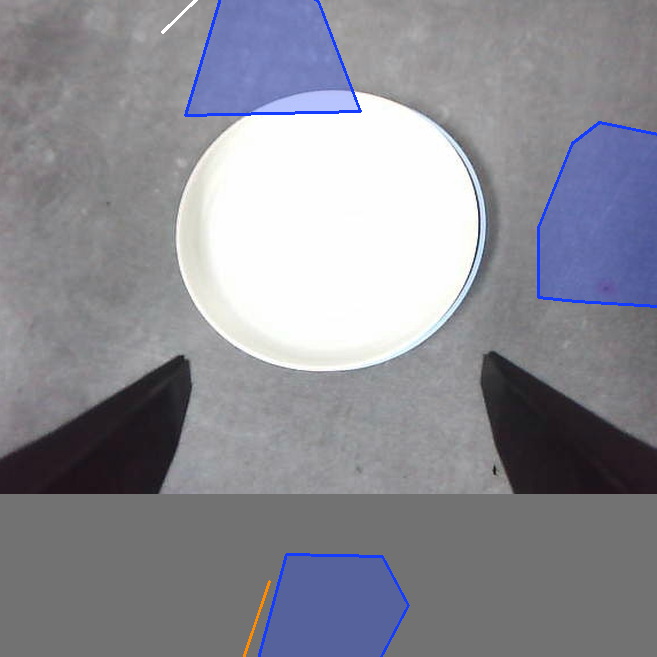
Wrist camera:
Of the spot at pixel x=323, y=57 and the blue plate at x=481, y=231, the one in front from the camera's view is the blue plate at x=481, y=231.
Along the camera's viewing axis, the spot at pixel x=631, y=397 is 30.7 centimeters out.
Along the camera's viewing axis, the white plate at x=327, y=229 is 37.5 centimeters out.
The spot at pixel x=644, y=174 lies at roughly 34.9 centimeters from the camera.
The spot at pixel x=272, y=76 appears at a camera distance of 43.8 centimeters.
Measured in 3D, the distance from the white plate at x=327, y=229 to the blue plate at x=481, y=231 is 10.8 centimeters.
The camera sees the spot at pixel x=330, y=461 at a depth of 32.8 centimeters.
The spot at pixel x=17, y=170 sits 45.2 centimeters from the camera.
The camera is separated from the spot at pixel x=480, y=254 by 33.2 centimeters.
